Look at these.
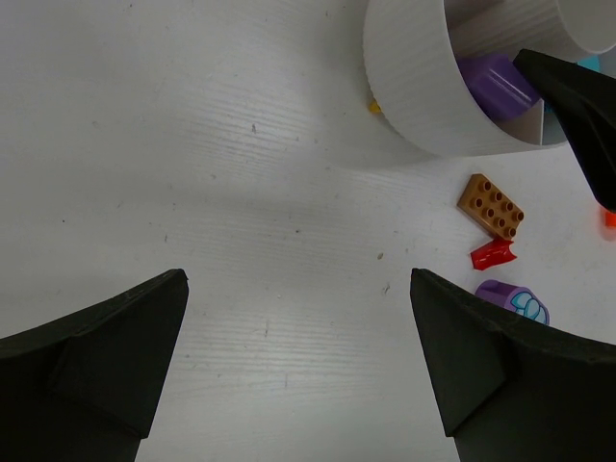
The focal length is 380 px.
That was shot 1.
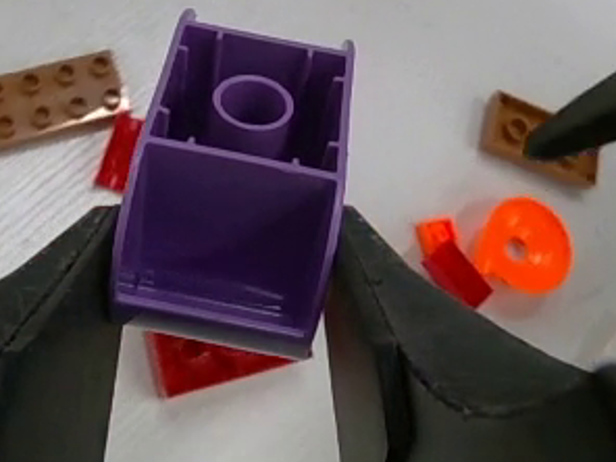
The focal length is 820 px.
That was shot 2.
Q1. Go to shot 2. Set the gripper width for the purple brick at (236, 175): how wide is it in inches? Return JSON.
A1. {"answer_in": 1.3}

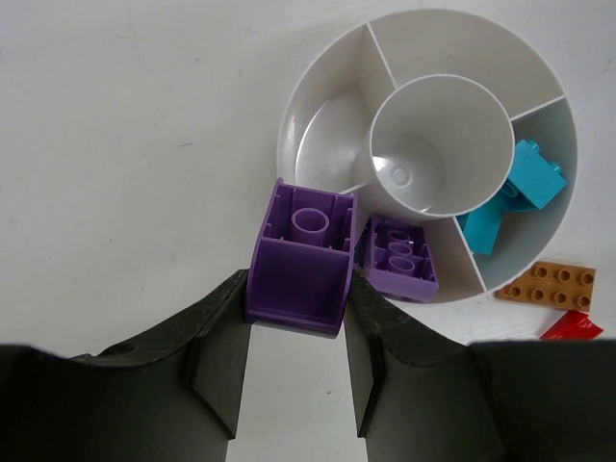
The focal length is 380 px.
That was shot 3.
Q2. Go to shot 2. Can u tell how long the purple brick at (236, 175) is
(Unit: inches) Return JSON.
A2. {"answer_in": 2.1}

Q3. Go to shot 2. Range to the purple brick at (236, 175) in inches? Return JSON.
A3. {"answer_in": 4.9}

